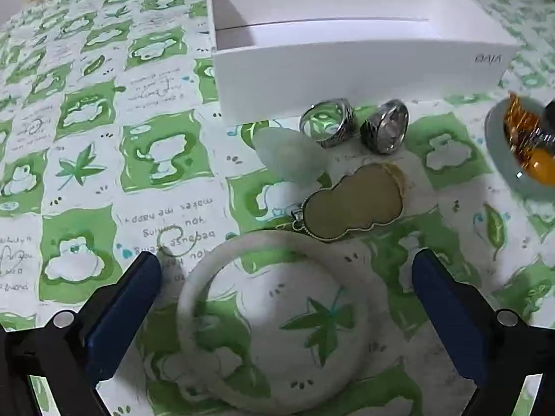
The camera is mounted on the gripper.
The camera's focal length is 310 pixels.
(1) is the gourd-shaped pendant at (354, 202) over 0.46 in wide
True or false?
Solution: True.
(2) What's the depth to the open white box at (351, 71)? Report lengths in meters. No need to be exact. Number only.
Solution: 0.14
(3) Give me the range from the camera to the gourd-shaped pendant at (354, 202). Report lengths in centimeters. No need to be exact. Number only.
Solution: 13
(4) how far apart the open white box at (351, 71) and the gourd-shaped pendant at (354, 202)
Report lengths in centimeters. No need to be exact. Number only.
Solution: 6
